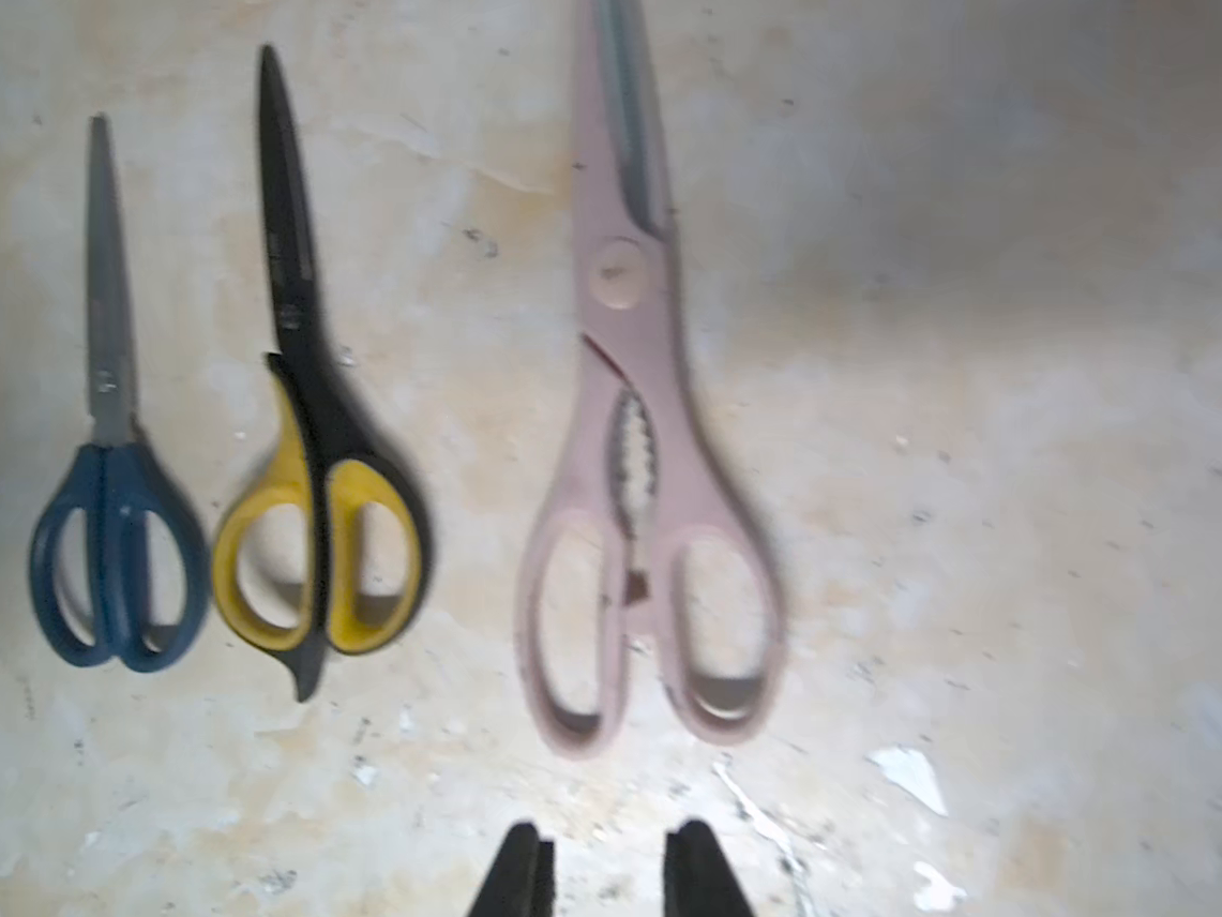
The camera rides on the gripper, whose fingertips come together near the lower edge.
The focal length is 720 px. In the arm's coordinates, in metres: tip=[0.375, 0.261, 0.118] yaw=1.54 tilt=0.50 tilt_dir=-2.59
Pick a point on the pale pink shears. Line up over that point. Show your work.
Pale pink shears: at (627, 447)
Where the gripper would land: (673, 644)
Error right in the picture ~ -0.014 m
Error up in the picture ~ 0.048 m
Picture right, in the arm's axes = (cos(yaw), sin(yaw)) = (cos(1.54), sin(1.54)) = (0.031, 1.000)
Picture up, in the arm's axes = (-sin(yaw), cos(yaw)) = (-1.000, 0.031)
Move = error right * picture right + error up * picture up = -0.014 * (0.031, 1.000) + 0.048 * (-1.000, 0.031) = (-0.048, -0.013) m
Goal = tip + move = (0.375, 0.261) + (-0.048, -0.013) = (0.327, 0.248) m
Distance to move = sqrt((-0.048)**2 + (-0.013)**2) = 0.050 m
Lined up before the move (within 0.02 m)? 0.050 >= 0.02, so no
